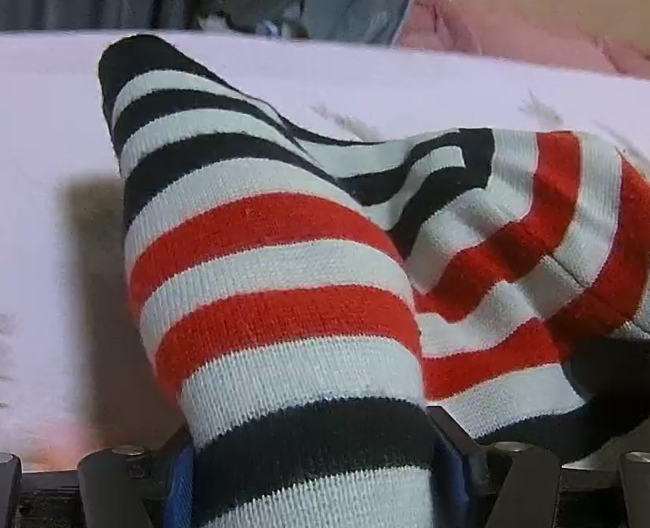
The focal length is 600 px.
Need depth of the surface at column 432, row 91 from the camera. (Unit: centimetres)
About 50.3 cm from the camera.

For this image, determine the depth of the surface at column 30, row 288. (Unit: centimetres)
Estimated at 25.0 cm.

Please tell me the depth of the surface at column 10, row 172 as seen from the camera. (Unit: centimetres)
29.6 cm, roughly.

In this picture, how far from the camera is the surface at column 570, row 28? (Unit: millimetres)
The camera is 1808 mm from the surface at column 570, row 28.

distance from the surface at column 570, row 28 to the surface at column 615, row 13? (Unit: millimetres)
Best guess: 213 mm.

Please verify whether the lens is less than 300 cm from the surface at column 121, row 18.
Yes

